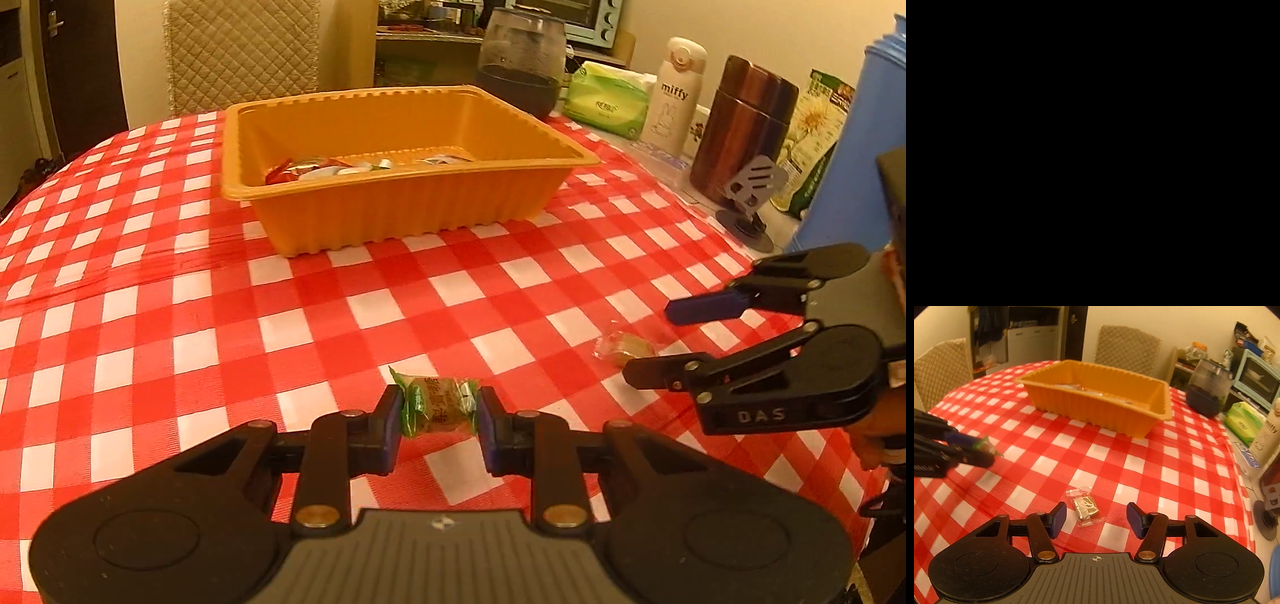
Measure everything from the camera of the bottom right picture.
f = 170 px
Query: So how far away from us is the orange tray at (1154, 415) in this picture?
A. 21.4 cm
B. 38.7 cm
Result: A
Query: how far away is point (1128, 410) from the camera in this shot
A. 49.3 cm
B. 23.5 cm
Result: B
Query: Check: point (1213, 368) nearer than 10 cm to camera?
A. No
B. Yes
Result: A
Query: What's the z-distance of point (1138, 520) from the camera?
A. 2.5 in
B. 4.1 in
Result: B
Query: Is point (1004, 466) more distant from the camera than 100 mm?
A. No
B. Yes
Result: B
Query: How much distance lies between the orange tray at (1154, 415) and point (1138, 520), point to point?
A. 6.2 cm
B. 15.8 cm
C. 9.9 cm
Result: B
